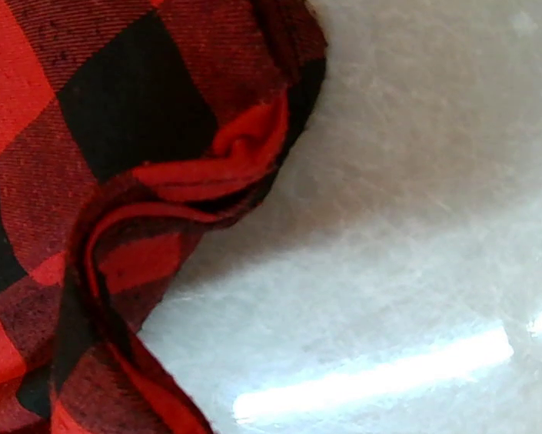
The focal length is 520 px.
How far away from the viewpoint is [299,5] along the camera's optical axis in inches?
4.17

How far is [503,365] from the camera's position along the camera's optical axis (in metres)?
0.12

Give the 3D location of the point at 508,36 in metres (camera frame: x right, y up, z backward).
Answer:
(0.052, 0.037, -0.096)

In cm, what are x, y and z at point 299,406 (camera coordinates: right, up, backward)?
(0.9, -5.4, -14.1)

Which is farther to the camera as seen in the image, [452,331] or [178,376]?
[178,376]

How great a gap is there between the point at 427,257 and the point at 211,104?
62 millimetres

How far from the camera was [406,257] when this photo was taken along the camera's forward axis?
0.12 m

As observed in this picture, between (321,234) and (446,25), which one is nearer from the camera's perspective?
(446,25)

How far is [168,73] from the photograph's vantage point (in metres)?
0.12

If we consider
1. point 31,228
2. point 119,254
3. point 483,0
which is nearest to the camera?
point 483,0

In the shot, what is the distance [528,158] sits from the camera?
10.4cm

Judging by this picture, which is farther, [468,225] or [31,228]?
[31,228]

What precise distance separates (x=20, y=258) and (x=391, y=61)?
117 mm

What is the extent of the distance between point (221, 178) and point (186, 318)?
0.05 metres

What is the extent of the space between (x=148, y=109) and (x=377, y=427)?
0.349 feet

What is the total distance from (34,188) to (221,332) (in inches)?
2.61

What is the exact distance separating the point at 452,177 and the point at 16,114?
0.12 m

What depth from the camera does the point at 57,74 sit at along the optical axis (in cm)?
12.2

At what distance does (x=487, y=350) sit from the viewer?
121mm

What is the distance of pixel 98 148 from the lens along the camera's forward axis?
0.12m

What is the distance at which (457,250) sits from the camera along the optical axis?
116 mm

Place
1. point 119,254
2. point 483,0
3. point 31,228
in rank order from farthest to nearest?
point 31,228 > point 119,254 > point 483,0

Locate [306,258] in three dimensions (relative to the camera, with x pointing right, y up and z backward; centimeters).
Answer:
(0.9, -1.0, -12.6)
